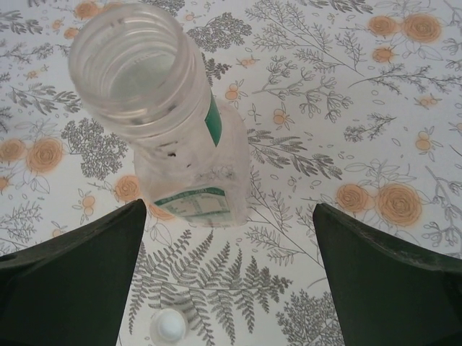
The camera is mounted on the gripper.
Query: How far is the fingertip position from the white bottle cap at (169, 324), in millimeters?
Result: My estimate: 154 millimeters.
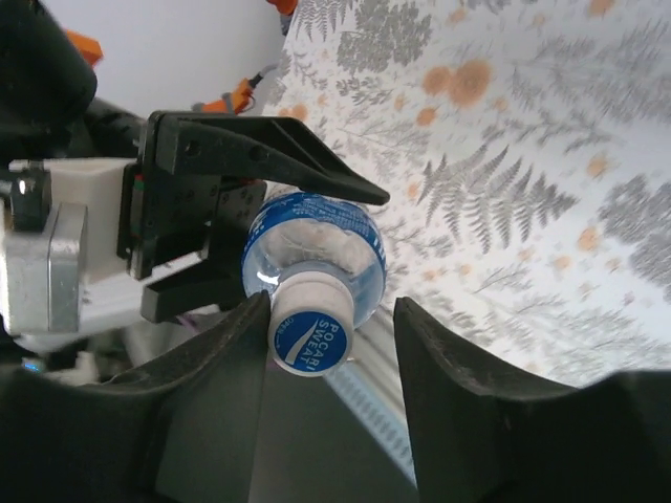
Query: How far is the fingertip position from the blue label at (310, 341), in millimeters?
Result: My estimate: 18 millimeters.
